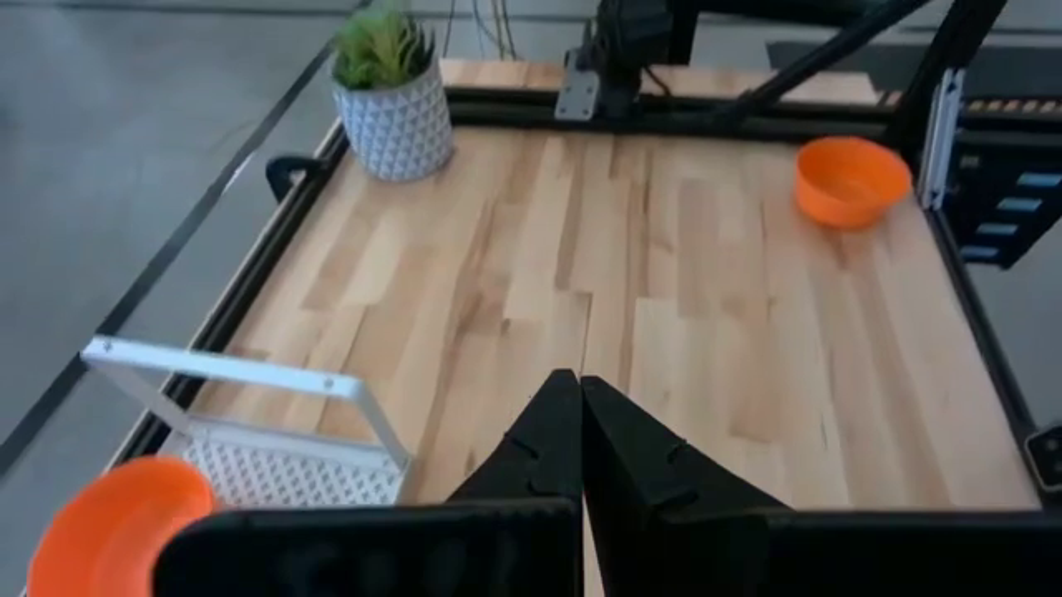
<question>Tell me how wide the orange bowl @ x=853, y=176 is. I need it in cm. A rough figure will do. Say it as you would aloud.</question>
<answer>Twelve centimetres</answer>
